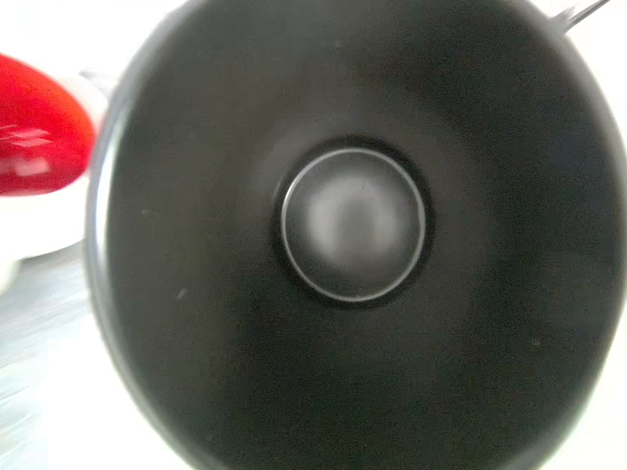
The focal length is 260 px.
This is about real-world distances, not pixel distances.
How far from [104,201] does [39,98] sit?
18.5 centimetres

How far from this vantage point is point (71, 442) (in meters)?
0.169

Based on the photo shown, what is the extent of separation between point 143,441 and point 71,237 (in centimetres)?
14.2

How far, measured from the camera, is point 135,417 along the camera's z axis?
18.9 cm

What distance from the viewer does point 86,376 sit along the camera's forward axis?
0.182m

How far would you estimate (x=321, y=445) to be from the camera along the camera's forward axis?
0.063 m

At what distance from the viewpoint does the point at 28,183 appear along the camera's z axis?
19.5 centimetres

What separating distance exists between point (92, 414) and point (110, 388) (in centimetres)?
1.5

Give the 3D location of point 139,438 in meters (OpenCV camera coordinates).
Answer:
(-0.117, 0.129, 0.186)

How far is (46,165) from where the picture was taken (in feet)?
0.656

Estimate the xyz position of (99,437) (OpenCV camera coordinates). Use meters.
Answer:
(-0.135, 0.120, 0.176)

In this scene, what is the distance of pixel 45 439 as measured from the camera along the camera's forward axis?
0.538 feet

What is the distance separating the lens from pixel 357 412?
75 millimetres

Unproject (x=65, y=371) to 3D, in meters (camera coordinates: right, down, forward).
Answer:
(-0.156, 0.081, 0.178)

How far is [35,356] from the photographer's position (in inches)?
6.82

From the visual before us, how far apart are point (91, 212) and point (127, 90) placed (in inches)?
0.94
